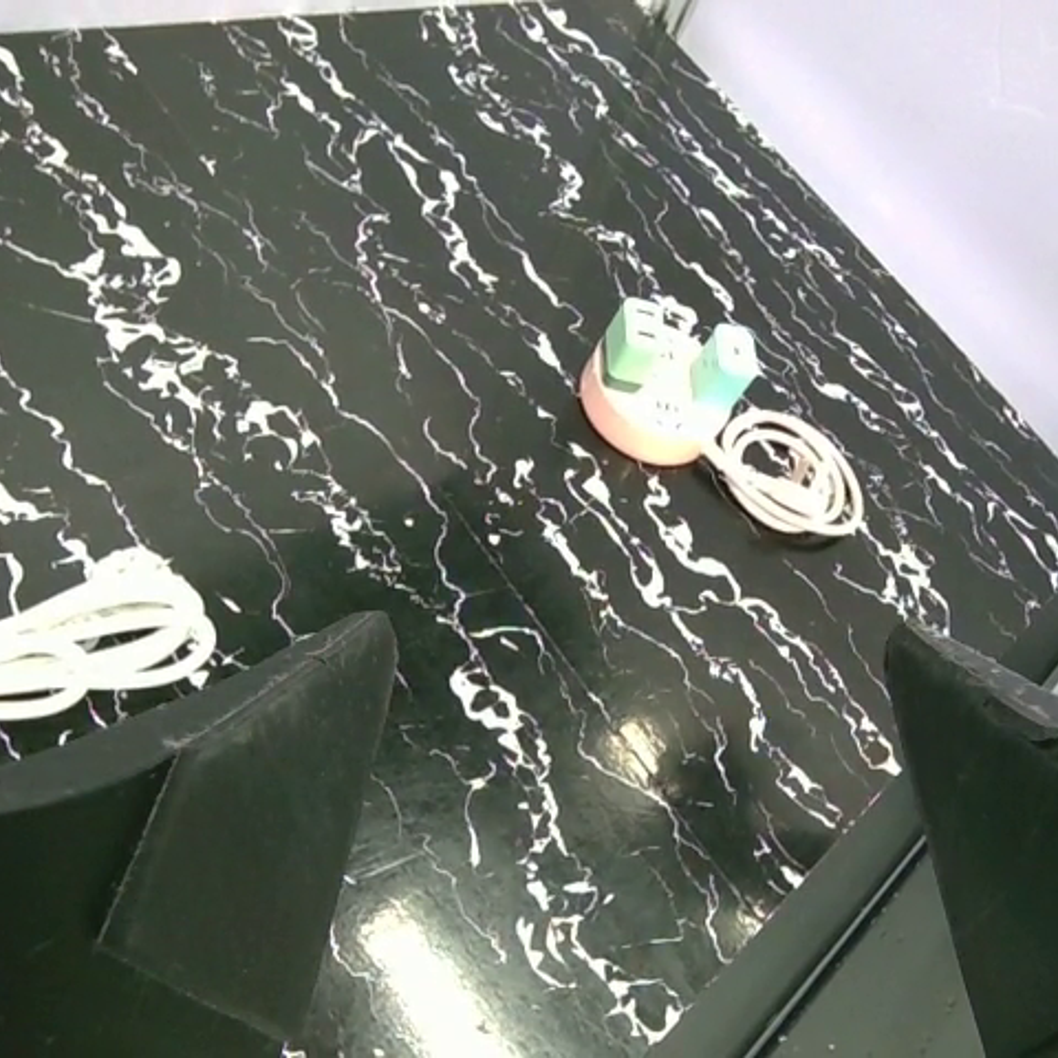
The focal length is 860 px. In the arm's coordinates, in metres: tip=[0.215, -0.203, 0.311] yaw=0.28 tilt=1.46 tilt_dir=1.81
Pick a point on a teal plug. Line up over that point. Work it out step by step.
Teal plug: at (728, 364)
Spot straight below the gripper: (383, 922)
Gap right in the image ≈ 0.145 m
Gap up in the image ≈ 0.328 m
Image right, in the arm's axes = (cos(yaw), sin(yaw)) = (cos(0.28), sin(0.28)) = (0.961, 0.276)
Image up, in the arm's axes = (-sin(yaw), cos(yaw)) = (-0.276, 0.961)
Move = gap right * image right + gap up * image up = 0.145 * (0.961, 0.276) + 0.328 * (-0.276, 0.961) = (0.049, 0.355) m
New position = tip + move = (0.215, -0.203) + (0.049, 0.355) = (0.264, 0.152) m
Length of the move = sqrt(0.049^2 + 0.355^2) = 0.358 m
Already lined up (within 0.02 m)? 0.358 >= 0.02, so no
